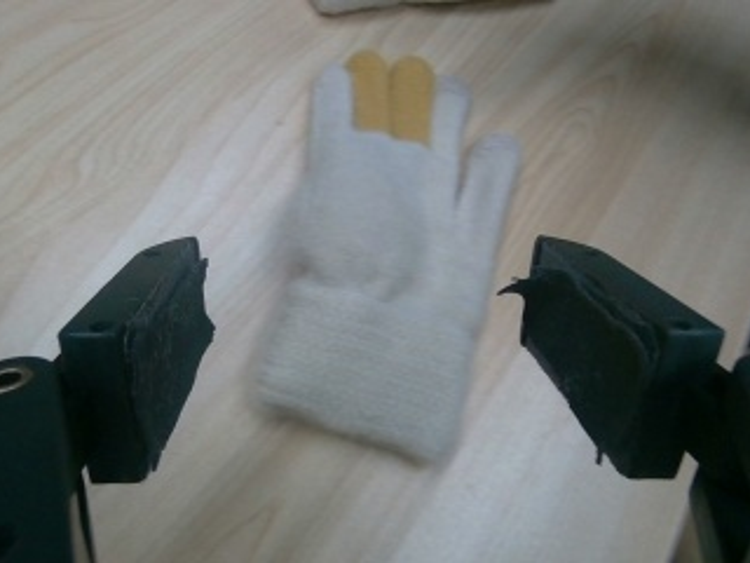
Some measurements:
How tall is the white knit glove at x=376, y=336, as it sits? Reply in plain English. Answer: The white knit glove at x=376, y=336 stands 0.028 m high.
